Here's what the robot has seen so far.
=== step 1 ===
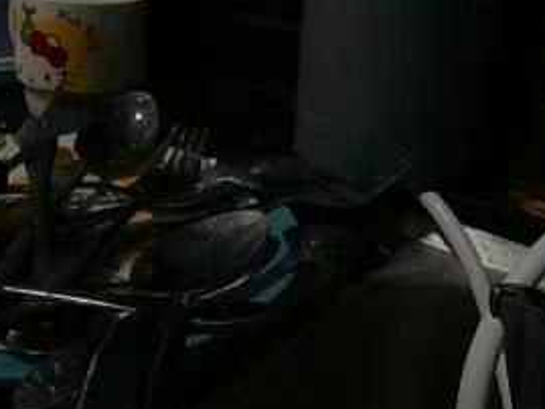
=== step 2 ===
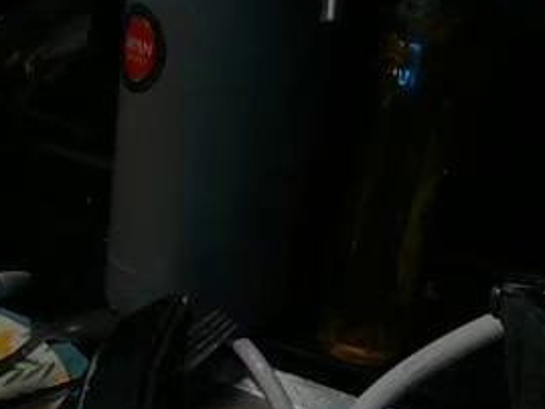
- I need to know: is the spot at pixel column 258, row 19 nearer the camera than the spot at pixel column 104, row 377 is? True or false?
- False.
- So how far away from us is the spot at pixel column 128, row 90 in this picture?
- Around 47 cm.
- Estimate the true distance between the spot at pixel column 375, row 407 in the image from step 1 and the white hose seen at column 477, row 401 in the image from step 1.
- Around 16 cm.
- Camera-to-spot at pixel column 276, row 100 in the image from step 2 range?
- Around 45 cm.
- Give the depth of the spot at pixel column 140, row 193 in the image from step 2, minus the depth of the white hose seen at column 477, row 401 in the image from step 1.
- 16 cm.
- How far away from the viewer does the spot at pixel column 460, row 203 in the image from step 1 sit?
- Around 49 cm.
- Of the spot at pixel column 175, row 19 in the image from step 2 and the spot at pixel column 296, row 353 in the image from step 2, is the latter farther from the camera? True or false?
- True.
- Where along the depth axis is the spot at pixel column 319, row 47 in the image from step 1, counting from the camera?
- Around 47 cm.
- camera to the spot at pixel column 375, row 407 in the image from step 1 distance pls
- Around 46 cm.
